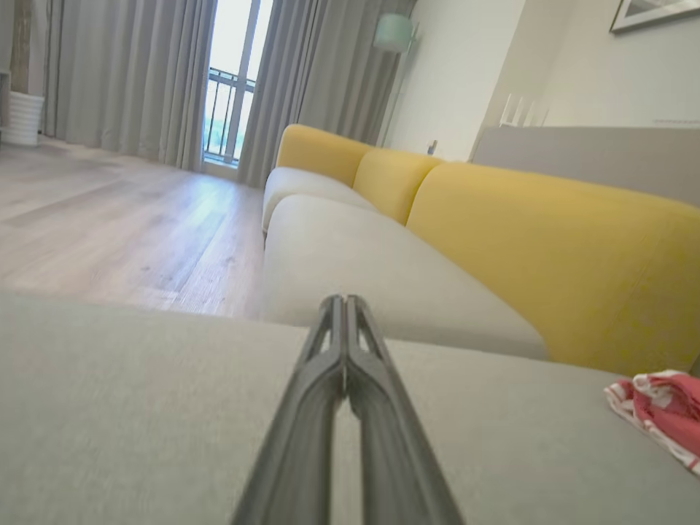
**Question:** the camera and point (61, 53) less than 2 m apart? True or false?
**Answer:** False

**Question:** Find the depth of point (256, 423). Use m.
**Answer:** 0.25

**Question:** How much depth separates point (17, 422) from point (445, 196)? Use m.
**Answer:** 1.23

**Question:** What is the distance between the camera and point (95, 169)? Use m.
**Answer:** 2.39

**Question:** Please tell me the depth of point (593, 79) as seen from the camera. Use m.
**Answer:** 1.59

**Question:** Determine whether point (325, 39) is positioned at a distance of less than 2 m from the camera. True or false?
**Answer:** False

**Question:** Distance between point (95, 169) and point (17, 422) please
Use m.
**Answer:** 2.78

